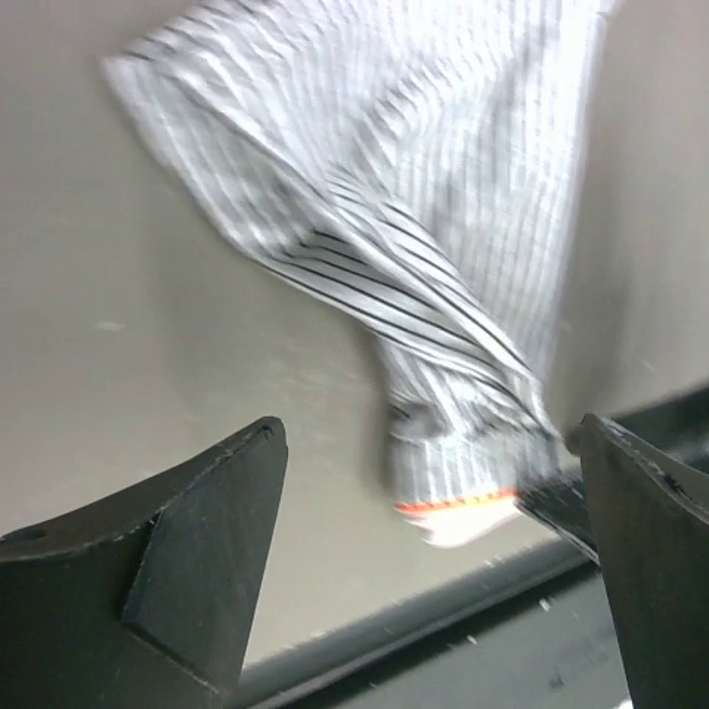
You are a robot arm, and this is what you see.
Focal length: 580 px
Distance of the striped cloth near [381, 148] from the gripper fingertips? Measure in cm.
My estimate: 10 cm.

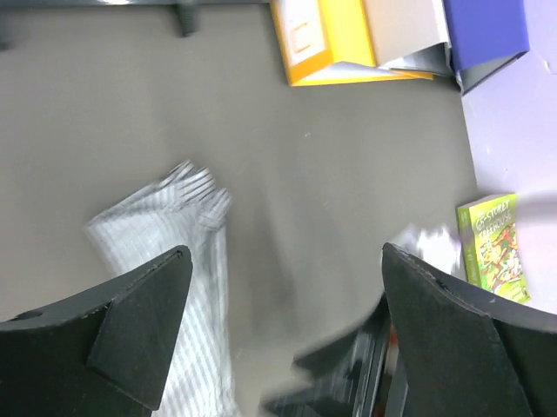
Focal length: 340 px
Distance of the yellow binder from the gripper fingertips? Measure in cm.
My estimate: 28 cm.

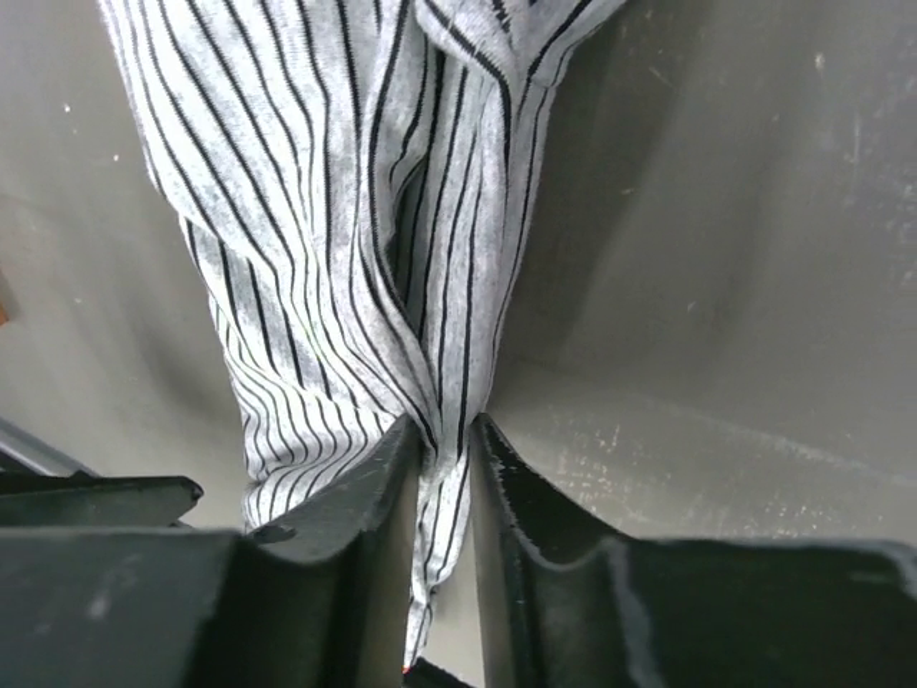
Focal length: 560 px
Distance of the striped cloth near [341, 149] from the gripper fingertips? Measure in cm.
My estimate: 7 cm.

